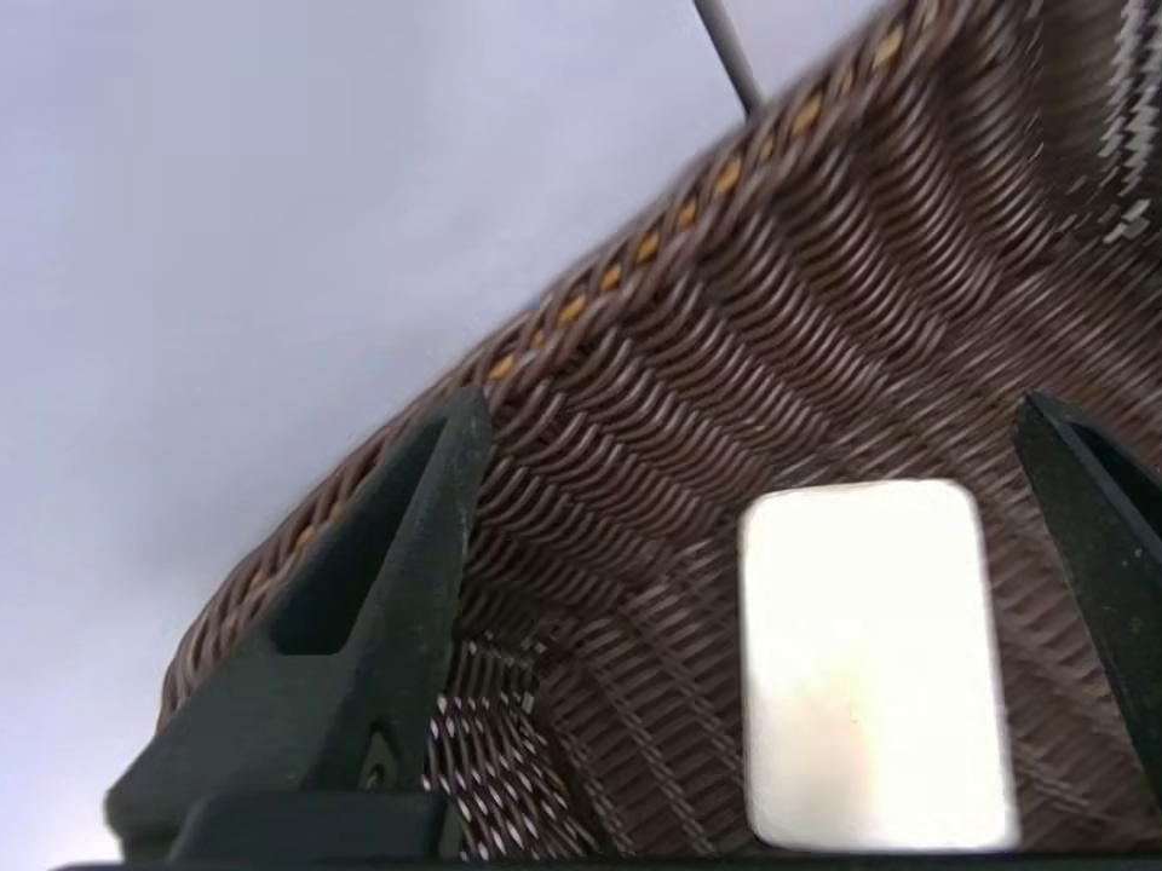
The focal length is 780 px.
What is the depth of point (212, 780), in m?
0.064
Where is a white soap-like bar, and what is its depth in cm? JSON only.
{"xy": [876, 667], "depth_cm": 18.4}
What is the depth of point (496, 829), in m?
0.213
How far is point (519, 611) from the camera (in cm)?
23.0
